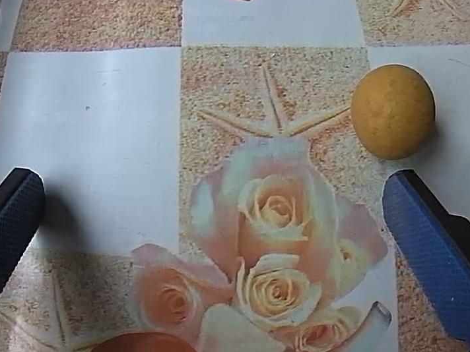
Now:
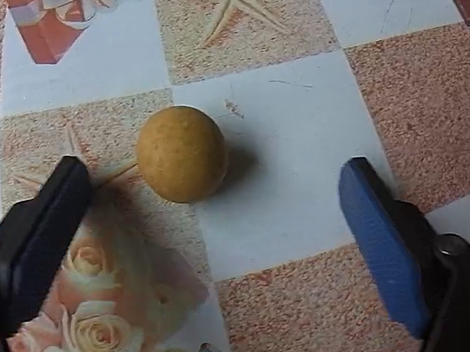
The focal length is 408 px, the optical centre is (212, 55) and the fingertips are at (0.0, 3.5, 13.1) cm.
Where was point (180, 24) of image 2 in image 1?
out of view
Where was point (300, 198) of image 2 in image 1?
out of view
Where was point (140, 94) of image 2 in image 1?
[338, 48]
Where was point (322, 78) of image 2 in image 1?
out of view
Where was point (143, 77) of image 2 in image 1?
[339, 33]
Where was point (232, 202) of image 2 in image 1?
[417, 165]
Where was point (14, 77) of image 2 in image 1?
[197, 6]
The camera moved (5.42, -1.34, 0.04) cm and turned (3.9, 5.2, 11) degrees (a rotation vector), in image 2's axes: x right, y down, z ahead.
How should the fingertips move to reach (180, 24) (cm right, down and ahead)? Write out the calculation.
Match in image 1: out of view, so can't triangulate
Estimated depth ≈ 15.1 cm
Right of the camera = (x - centre x) * depth / focal length = (180 - 212) * 15.1 / 408 = -1.2 cm
Down from the camera = (y - centre y) * depth / focal length = (24 - 55) * 15.1 / 408 = -1.1 cm
From the fingertips = (right, down, depth) - fingertips = (-1.2, -1.1, 15.1) - (0.0, 3.5, 13.1) = (-1.2, -4.6, 2.0) cm
Between the fingers? no
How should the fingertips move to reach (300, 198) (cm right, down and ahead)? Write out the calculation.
Match in image 1: out of view, so can't triangulate
Estimated depth ≈ 11.6 cm
Right of the camera ≈ 2.7 cm
Down from the camera ≈ 4.3 cm
From the fingertips = (right, down, depth) - fingertips = (2.7, 4.3, 11.6) - (0.0, 3.5, 13.1) = (2.7, 0.8, -1.5) cm
Between the fingers? maybe
